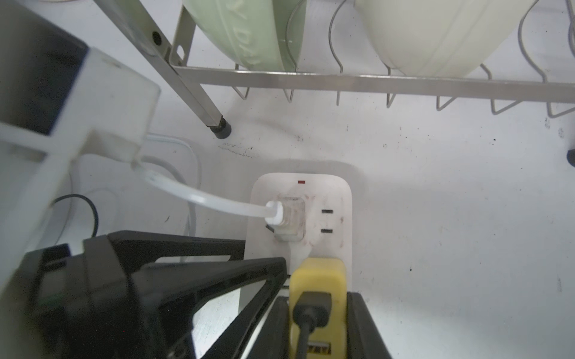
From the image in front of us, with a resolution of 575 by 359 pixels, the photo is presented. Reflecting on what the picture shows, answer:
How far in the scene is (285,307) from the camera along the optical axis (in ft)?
0.274

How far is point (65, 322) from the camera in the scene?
59mm

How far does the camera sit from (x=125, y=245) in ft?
0.344

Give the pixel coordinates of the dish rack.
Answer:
(342, 80)

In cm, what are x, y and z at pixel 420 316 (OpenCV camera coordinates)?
(9.5, 9.3, 15.1)

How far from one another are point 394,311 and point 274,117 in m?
0.183

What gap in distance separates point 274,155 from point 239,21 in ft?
0.346

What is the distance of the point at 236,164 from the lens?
18.8 centimetres

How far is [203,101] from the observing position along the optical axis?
0.156m

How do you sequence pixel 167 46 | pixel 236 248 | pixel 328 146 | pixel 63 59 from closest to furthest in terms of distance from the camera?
pixel 63 59 → pixel 167 46 → pixel 236 248 → pixel 328 146

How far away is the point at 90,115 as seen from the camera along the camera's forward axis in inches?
2.68

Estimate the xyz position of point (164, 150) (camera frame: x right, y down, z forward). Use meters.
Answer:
(-0.126, -0.031, 0.196)

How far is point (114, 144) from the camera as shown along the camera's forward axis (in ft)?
0.244

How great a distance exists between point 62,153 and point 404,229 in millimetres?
198

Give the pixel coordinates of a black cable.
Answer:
(303, 338)

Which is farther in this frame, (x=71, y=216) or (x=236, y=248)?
(x=71, y=216)

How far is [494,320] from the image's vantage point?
0.485 ft

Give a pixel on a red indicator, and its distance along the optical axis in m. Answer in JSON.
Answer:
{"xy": [301, 182], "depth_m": 0.148}

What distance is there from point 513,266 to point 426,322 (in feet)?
0.262

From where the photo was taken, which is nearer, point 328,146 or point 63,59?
point 63,59

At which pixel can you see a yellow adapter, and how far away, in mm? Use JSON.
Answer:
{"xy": [317, 273], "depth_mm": 75}
